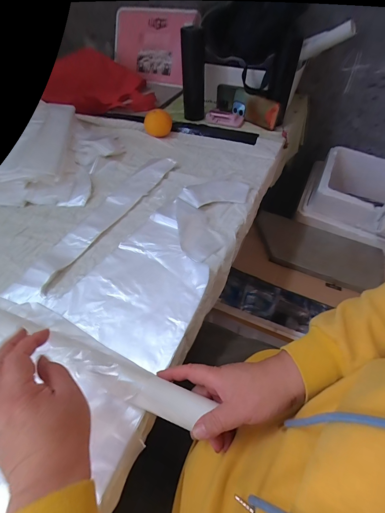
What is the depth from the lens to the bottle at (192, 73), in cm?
77.1
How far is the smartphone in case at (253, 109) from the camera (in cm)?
81.9
